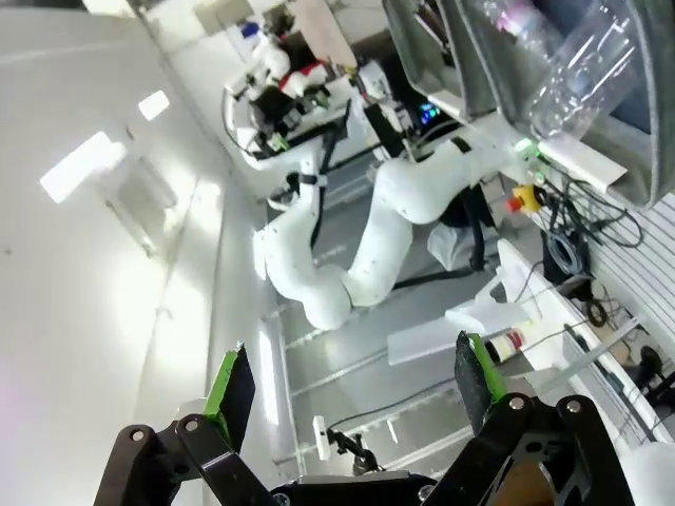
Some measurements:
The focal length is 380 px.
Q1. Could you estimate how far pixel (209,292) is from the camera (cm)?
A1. Estimated at 291 centimeters.

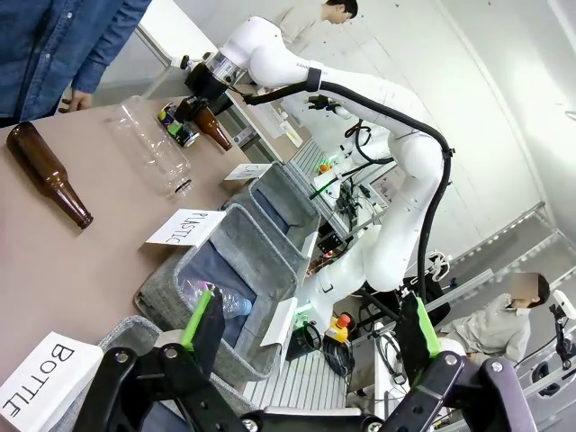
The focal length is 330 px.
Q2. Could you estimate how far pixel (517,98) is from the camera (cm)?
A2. Estimated at 227 centimeters.

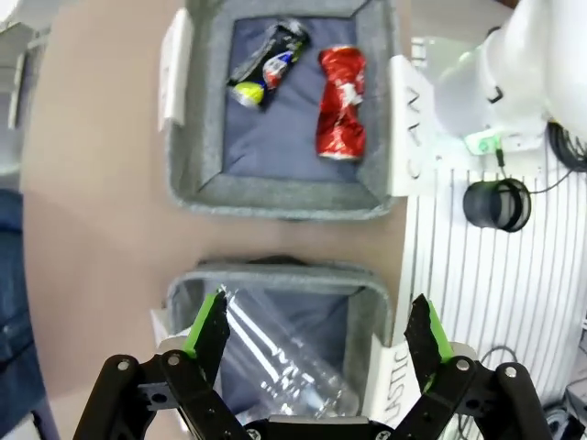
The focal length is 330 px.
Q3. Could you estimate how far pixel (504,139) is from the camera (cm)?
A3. Estimated at 46 centimeters.

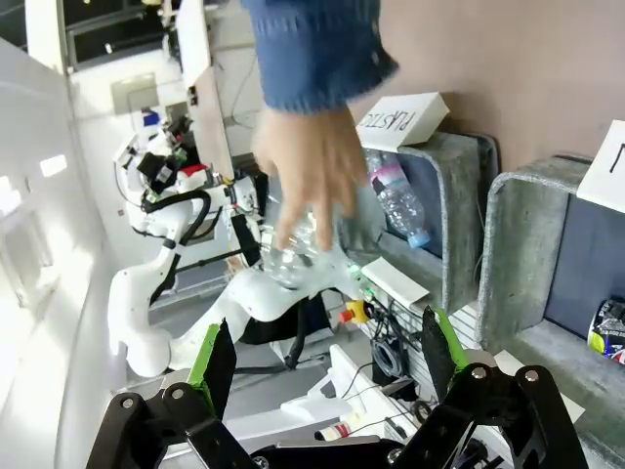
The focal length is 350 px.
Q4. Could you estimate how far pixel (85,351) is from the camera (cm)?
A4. Estimated at 274 centimeters.

